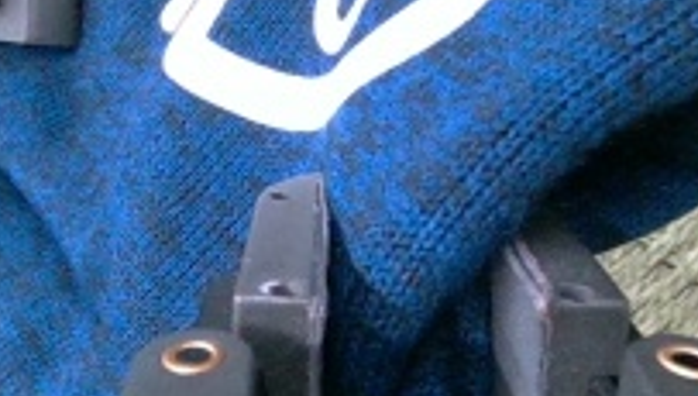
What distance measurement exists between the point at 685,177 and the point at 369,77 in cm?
4.4

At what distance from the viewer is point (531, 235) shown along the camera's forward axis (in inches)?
3.39

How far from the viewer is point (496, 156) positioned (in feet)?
0.267

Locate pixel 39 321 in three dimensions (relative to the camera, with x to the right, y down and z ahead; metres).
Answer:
(-0.065, 0.026, 0.154)

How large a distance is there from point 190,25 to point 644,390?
0.413 feet

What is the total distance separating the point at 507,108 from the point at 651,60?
0.051ft

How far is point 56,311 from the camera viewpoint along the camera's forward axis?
0.156 m

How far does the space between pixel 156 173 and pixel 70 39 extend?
0.210ft

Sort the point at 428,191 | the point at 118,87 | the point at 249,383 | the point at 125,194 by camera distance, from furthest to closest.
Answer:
the point at 118,87 > the point at 125,194 > the point at 428,191 > the point at 249,383

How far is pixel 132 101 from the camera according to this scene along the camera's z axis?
163 millimetres

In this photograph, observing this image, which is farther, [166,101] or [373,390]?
[166,101]

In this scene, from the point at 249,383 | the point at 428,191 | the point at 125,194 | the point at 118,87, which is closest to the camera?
the point at 249,383

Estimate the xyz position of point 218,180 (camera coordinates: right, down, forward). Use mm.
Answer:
(-22, -3, 125)

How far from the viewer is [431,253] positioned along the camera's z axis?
82 millimetres

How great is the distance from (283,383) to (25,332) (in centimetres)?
10.0

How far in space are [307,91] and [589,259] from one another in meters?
0.057

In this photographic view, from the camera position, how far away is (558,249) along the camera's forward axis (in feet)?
0.272

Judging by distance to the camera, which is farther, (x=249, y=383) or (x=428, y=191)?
(x=428, y=191)

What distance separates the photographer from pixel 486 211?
8.1 centimetres

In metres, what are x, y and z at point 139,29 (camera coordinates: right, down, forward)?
(-0.049, -0.039, 0.172)

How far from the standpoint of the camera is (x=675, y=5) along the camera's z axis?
7.9 centimetres

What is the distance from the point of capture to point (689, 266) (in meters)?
0.217

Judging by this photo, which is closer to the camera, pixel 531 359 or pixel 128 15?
pixel 531 359
